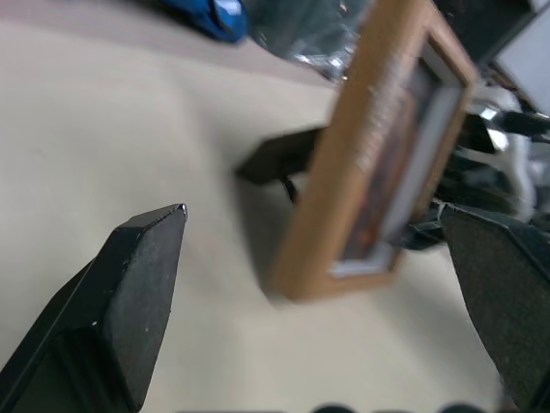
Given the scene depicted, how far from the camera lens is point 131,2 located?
35.6 cm

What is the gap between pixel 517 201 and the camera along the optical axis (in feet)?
0.873

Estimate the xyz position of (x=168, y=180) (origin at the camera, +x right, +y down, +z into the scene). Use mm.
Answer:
(-59, -14, 212)

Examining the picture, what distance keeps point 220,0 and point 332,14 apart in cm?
19.0

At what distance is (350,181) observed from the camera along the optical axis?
0.181m

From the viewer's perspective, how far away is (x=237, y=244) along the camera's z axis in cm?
21.2

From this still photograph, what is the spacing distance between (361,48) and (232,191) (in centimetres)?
11.4

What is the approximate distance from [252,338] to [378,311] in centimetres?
10.6

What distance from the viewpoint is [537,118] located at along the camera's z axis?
0.253 metres

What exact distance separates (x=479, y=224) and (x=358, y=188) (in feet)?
0.330

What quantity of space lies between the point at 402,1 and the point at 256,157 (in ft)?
0.407

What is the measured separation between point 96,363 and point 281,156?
0.633ft

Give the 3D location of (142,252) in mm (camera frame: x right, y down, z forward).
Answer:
(-26, 9, 75)

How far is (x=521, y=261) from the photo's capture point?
70 millimetres

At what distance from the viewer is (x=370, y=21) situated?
7.05 inches

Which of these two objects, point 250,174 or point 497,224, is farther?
point 250,174

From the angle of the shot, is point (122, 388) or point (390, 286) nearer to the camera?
point (122, 388)

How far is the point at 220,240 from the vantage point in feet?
0.677

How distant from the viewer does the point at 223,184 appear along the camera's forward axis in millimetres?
242

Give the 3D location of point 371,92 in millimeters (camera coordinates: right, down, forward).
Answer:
(45, -53, 175)

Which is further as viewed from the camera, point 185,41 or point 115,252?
point 185,41

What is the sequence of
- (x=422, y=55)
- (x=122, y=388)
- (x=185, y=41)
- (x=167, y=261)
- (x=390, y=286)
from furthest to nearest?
(x=185, y=41)
(x=390, y=286)
(x=422, y=55)
(x=167, y=261)
(x=122, y=388)

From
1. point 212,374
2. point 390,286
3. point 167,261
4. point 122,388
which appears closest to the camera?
point 122,388
